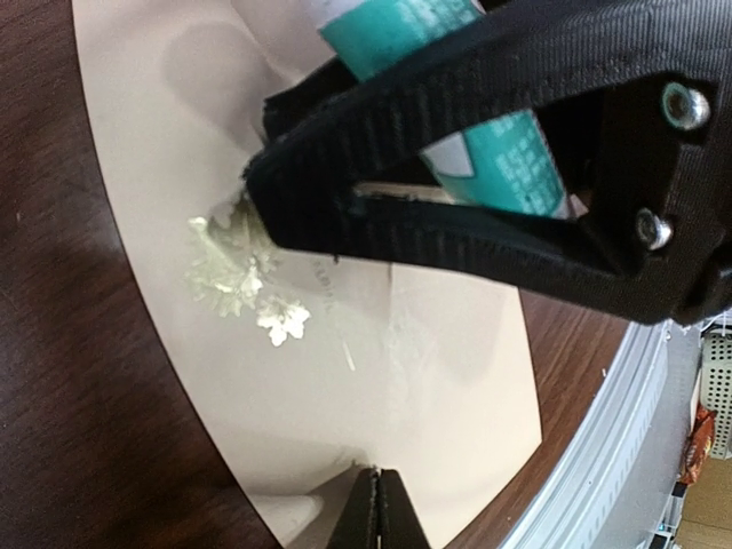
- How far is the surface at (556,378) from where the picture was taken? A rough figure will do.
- Close to 16 centimetres.
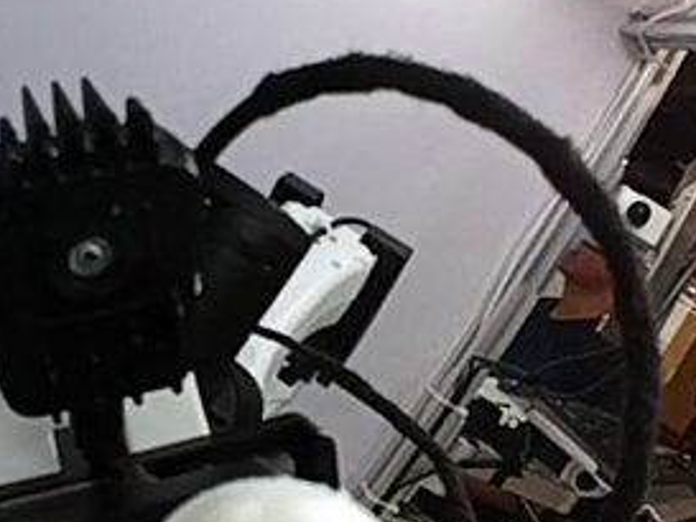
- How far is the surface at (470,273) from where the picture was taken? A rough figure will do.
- Close to 77 centimetres.
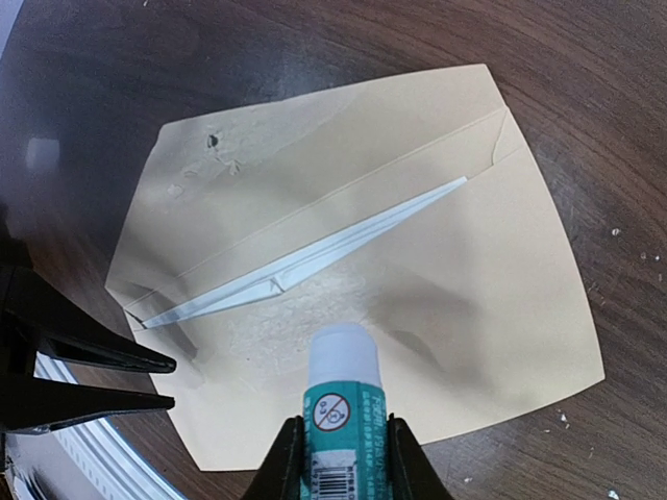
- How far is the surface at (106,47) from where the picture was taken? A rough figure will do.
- Close to 18 centimetres.
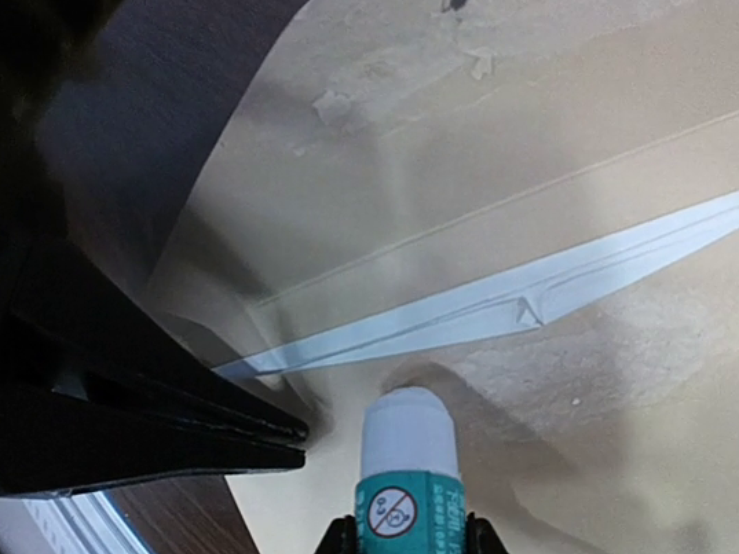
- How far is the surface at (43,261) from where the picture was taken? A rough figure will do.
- Close to 8 centimetres.
